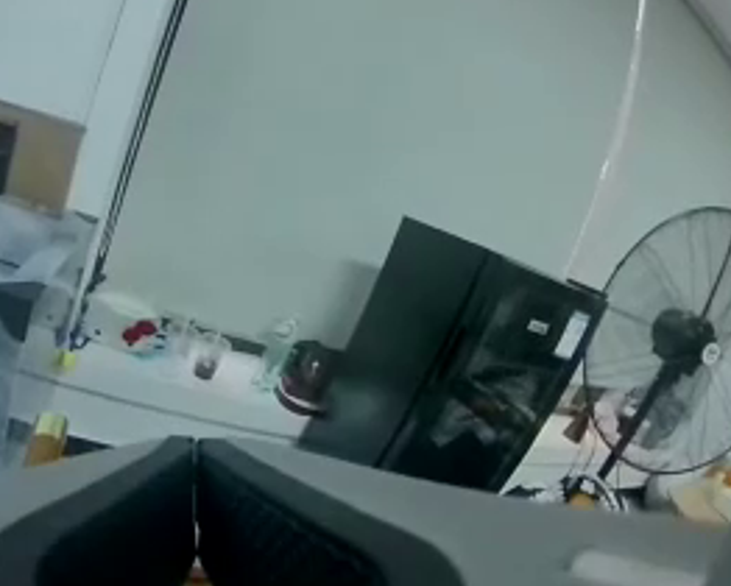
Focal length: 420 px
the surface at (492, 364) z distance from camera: 95.5cm
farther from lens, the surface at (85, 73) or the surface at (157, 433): the surface at (157, 433)
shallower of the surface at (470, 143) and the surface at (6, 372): the surface at (6, 372)
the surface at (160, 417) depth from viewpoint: 114.4cm
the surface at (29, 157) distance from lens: 71.2cm
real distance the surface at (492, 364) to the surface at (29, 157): 113.8cm
